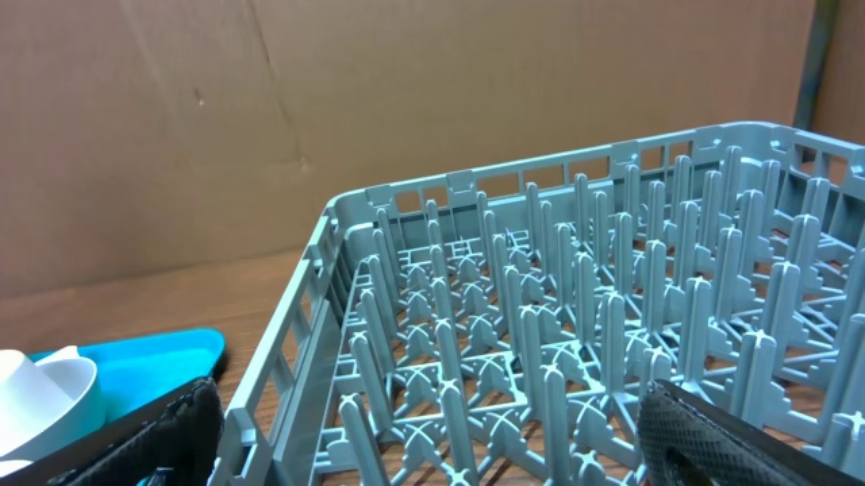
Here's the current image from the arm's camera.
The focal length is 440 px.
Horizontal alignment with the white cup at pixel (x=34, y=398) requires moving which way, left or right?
Left
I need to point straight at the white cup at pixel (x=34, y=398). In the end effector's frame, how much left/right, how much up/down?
30.1 cm to the left; 17.6 cm down
